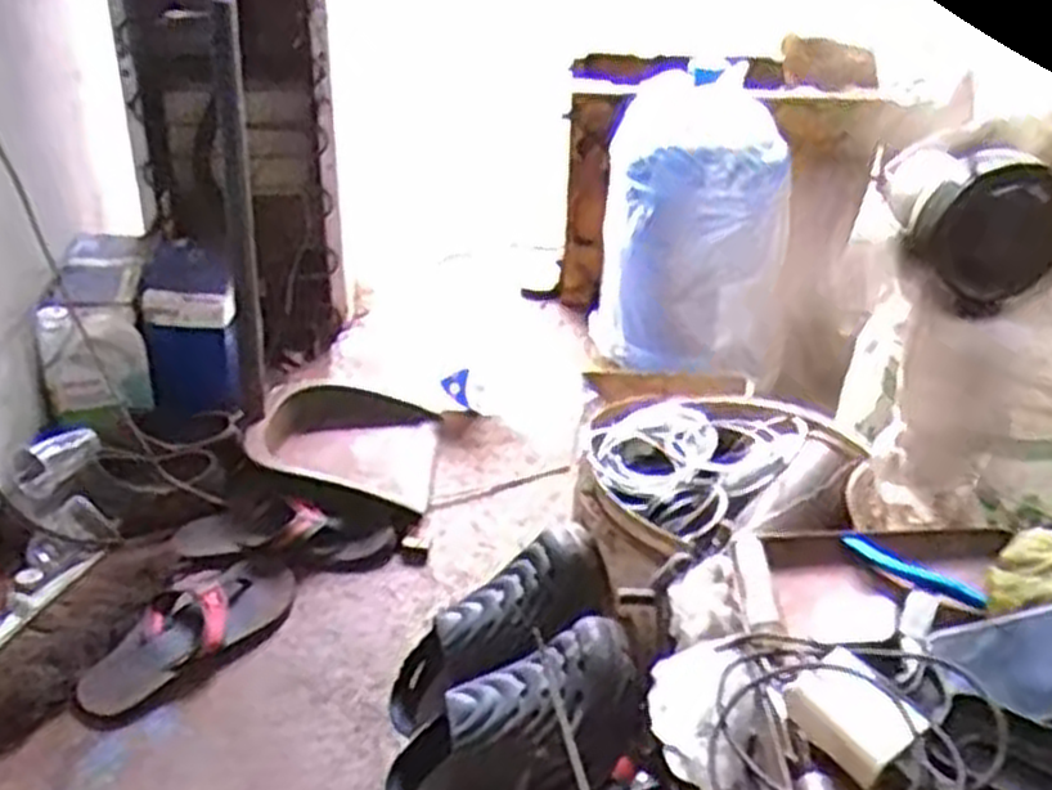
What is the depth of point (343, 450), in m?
1.371
